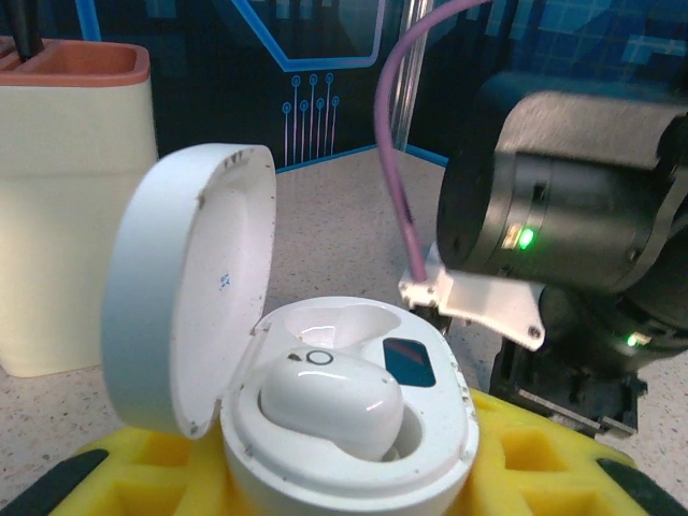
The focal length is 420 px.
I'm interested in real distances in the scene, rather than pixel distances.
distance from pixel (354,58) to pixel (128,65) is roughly 0.50 meters
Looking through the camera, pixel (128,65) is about 0.30 meters away.
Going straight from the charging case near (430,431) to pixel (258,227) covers 0.05 meters.
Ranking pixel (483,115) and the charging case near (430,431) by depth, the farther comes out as pixel (483,115).
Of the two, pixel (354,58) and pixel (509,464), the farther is pixel (354,58).
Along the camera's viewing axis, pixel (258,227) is 0.09 meters out.
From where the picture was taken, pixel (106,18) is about 0.43 meters away.
